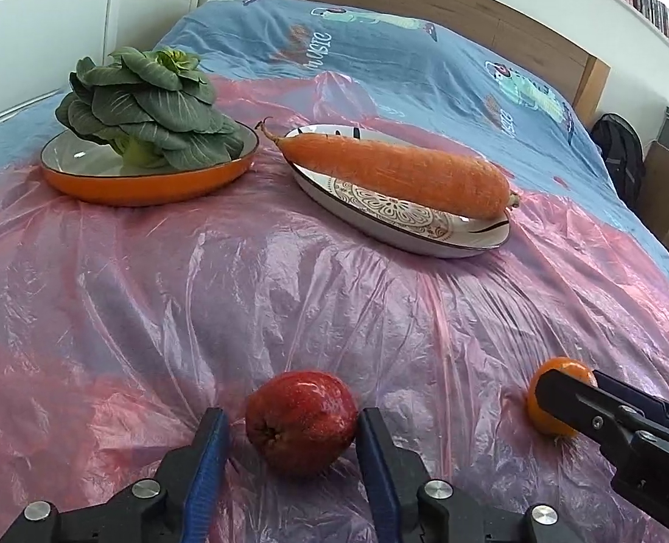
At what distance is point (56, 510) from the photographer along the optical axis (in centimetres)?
5.2

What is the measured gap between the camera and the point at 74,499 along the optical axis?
0.218 feet

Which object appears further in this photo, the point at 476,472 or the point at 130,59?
the point at 130,59

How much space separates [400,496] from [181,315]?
0.102 m

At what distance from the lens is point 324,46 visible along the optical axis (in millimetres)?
833

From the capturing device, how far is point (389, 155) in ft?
0.807

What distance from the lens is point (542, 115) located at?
3.190ft

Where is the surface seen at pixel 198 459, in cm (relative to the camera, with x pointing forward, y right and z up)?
(8.0, -3.3, -4.7)

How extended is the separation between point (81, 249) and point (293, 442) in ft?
0.434

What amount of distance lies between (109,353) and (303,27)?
1002 millimetres

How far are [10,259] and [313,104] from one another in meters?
0.334

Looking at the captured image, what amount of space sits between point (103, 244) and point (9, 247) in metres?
0.051

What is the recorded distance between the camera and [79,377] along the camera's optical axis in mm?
95

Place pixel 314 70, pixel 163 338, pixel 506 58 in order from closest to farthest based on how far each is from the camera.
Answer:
1. pixel 163 338
2. pixel 314 70
3. pixel 506 58

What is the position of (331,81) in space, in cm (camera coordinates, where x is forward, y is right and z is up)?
(39.5, 0.2, 22.2)

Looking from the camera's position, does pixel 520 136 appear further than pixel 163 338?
Yes

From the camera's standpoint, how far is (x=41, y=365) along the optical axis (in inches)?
3.64

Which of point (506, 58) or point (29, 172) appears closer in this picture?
point (29, 172)

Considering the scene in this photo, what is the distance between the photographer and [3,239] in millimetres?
132

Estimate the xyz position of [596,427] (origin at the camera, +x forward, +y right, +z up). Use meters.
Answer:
(0.118, 0.112, -0.059)

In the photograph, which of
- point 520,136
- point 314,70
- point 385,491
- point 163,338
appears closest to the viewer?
point 385,491

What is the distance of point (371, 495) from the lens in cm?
8.5

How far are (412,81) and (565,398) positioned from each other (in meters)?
0.865
